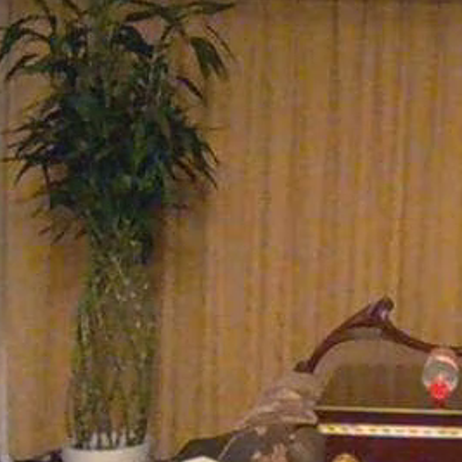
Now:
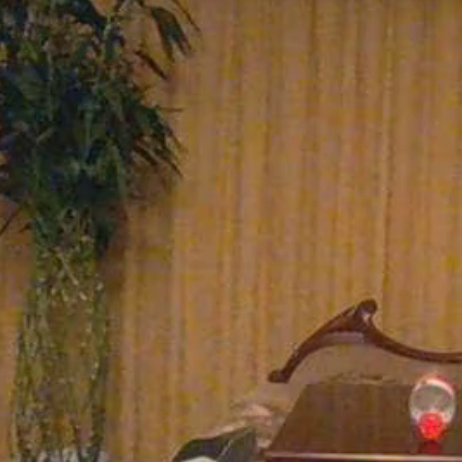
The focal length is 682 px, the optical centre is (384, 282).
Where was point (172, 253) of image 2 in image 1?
[207, 256]
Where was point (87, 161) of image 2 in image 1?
[138, 175]
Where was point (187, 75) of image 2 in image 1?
[222, 97]
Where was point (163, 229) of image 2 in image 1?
[199, 235]
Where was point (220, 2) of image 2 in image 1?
[251, 29]
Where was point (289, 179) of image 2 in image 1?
[313, 189]
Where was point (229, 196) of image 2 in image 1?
[258, 205]
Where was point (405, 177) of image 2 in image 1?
[419, 187]
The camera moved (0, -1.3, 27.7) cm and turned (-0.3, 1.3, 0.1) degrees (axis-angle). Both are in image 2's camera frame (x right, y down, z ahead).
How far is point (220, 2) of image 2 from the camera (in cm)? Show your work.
In image 1: (251, 29)
Lens distortion: small
Without the rotation = (251, 29) rotated by (0.3, -1.3, -0.1) degrees = (234, 24)
Parallax in y = 24 - 2 = 22 px
Pixels from centre = 24 - 282 = -258 px
Depth = (focal length · move down - pixels from centre · move ahead) / parallax = (682 · (-1.3) - (-258) · 27.7) / 22 = (-886.6 - (-7146.6)) / 22 = 6260 / 22 = 284.5 cm
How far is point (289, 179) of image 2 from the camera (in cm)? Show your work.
In image 1: (313, 189)
Lens distortion: small
Without the rotation = (313, 189) rotated by (0.3, -1.3, -0.1) degrees = (297, 185)
Parallax in x = 297 - 289 = 8 px, too small to triangulate
Depth ≈ 288.3 cm
